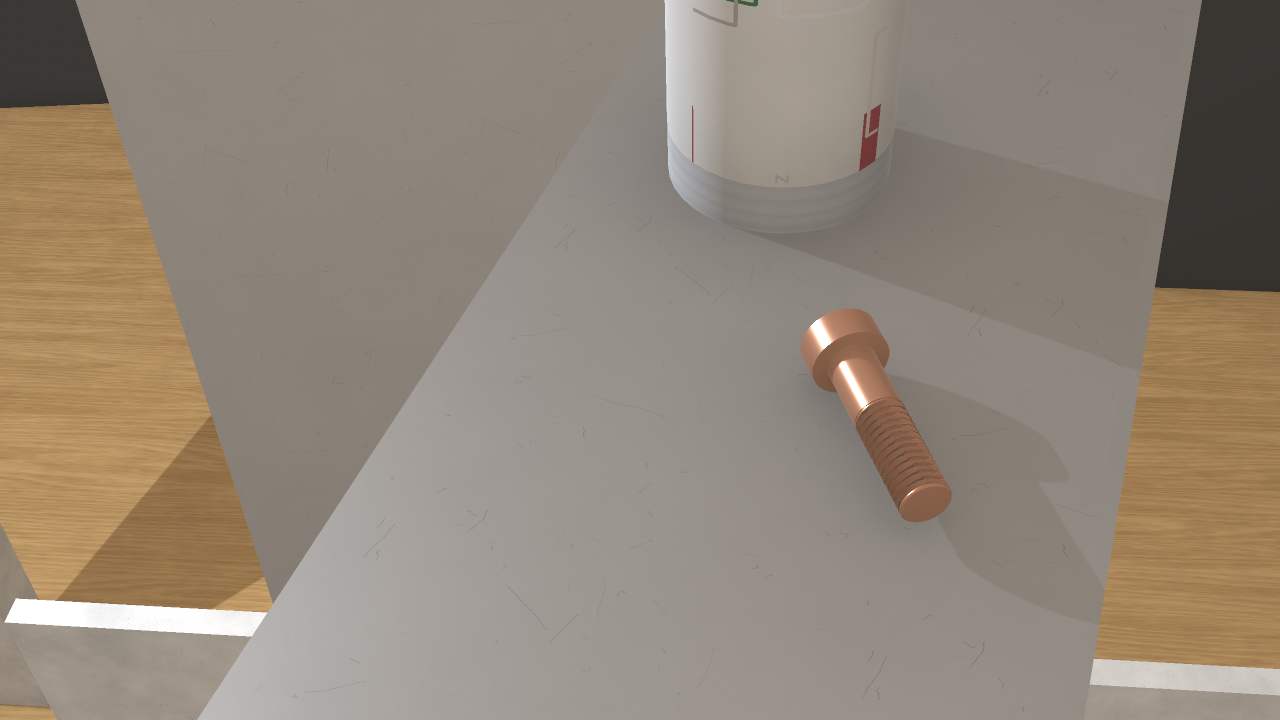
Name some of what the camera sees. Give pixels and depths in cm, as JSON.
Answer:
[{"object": "bolt", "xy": [875, 409], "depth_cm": 32.1}]

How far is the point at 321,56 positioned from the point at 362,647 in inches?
12.27

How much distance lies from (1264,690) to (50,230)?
2.26 meters

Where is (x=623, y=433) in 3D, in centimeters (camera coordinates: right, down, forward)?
(-0.4, 1.7, 33.7)

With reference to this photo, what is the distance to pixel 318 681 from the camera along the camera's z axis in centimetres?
29.1

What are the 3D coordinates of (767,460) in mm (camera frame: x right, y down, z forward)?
(28, 22, 329)

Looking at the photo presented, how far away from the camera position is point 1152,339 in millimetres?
2343

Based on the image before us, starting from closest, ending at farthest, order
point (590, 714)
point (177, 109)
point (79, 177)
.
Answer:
point (590, 714) < point (177, 109) < point (79, 177)

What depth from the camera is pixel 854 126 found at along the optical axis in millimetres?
369

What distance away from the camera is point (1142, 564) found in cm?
202.2

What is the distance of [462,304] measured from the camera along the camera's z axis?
2.104 ft

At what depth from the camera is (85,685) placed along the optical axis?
104.6 cm

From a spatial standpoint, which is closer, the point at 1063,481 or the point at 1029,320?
the point at 1063,481

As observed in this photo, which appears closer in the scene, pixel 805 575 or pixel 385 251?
pixel 805 575

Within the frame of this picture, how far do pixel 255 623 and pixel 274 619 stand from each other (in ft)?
2.38

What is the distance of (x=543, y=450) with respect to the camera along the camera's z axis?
334 mm

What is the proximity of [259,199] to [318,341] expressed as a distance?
0.260 feet

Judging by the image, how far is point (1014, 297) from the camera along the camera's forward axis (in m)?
0.37
